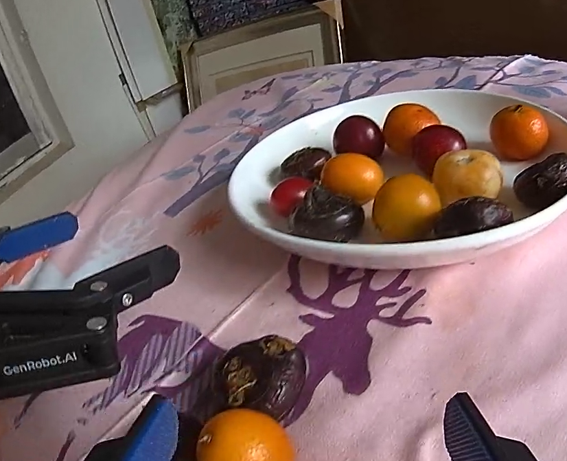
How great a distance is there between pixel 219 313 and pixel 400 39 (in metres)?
1.124

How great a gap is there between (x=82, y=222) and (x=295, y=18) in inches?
41.88

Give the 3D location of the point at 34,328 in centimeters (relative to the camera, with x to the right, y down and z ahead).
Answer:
(-8.7, 3.1, 12.5)

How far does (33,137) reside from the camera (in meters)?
1.256

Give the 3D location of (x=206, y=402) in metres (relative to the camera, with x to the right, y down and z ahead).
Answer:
(-0.039, 0.083, 0.193)

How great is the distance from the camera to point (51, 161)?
1.248 metres

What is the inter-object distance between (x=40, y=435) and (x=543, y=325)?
28.2cm

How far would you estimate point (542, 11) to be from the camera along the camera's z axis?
84.0 cm

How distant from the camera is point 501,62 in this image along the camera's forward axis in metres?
0.501

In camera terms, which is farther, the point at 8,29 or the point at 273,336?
the point at 8,29

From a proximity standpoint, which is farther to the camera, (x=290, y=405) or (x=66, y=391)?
(x=66, y=391)

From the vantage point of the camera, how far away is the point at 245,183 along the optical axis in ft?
1.022

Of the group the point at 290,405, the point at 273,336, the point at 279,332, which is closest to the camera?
the point at 290,405

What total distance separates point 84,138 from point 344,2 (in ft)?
3.103

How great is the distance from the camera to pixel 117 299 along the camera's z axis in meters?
0.154

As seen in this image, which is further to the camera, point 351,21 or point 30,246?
point 351,21

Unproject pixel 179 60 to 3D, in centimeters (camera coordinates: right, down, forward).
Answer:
(-41.3, -68.1, 155.0)

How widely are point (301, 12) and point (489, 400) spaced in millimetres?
1302

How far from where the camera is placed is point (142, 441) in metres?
0.088

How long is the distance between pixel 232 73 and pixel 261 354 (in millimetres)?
1392

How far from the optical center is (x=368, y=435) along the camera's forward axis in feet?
0.505

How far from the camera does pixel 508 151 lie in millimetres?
274

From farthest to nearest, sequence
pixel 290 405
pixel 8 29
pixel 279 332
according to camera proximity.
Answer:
pixel 8 29 > pixel 279 332 > pixel 290 405
